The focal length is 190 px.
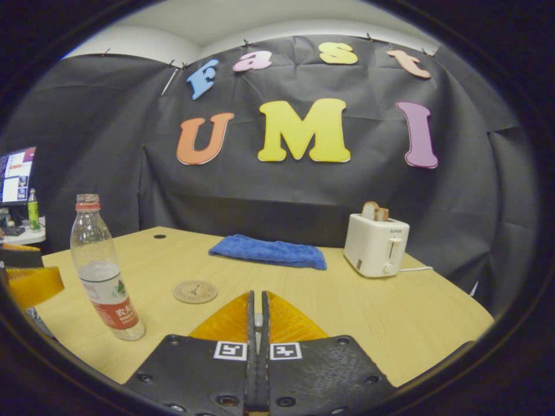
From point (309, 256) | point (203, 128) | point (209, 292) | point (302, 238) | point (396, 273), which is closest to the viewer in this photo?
point (209, 292)

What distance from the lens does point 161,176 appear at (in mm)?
822

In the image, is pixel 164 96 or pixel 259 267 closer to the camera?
pixel 259 267

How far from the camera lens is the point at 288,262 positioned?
1.686 feet

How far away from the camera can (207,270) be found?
0.426 meters

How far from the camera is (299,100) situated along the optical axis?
2.155ft

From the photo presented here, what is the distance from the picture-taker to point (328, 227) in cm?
67.0

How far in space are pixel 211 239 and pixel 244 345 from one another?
2.311 ft

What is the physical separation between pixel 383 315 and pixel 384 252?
0.641 ft

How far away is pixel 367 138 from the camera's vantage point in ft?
1.911

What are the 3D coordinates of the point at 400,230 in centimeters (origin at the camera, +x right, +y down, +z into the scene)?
(31.6, 6.2, 38.8)

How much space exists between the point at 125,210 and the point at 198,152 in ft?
1.788

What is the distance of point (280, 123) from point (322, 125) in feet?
0.574

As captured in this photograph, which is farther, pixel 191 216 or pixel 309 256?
pixel 191 216

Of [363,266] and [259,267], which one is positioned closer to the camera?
[363,266]

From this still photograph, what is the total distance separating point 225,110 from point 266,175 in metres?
0.469

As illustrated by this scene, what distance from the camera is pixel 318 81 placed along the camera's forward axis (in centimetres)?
62.9

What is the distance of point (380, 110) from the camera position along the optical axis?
21.54 inches

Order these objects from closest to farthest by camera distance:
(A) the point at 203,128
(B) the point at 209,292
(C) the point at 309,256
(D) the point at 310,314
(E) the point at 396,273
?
(D) the point at 310,314
(B) the point at 209,292
(E) the point at 396,273
(C) the point at 309,256
(A) the point at 203,128

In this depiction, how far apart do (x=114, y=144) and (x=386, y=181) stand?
1298 millimetres

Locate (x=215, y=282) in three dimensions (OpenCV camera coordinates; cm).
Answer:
(-13.9, 19.4, 37.4)

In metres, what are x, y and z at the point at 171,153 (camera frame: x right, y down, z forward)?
(-0.548, -0.331, 0.816)

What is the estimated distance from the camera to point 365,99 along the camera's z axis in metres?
0.568
